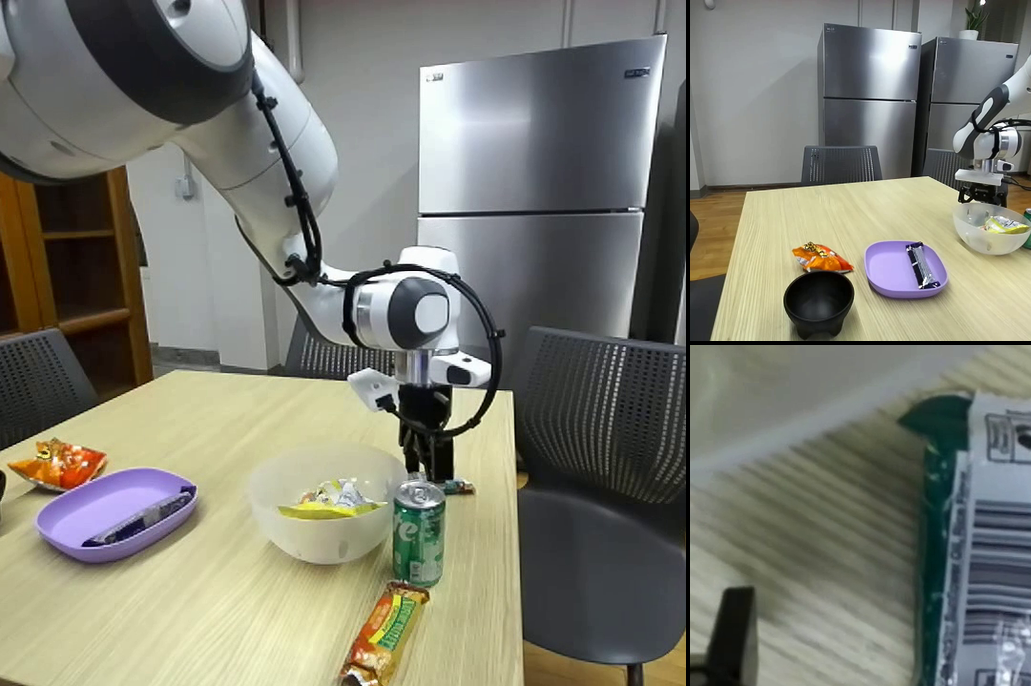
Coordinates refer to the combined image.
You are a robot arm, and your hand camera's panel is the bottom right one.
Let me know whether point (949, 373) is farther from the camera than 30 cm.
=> No
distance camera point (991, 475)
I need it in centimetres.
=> Depth: 13.8 cm.
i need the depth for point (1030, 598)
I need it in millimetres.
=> 143 mm.
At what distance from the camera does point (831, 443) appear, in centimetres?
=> Depth: 15.9 cm.
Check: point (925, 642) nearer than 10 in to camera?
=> Yes
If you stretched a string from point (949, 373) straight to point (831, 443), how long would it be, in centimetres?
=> The distance is about 3.1 cm.
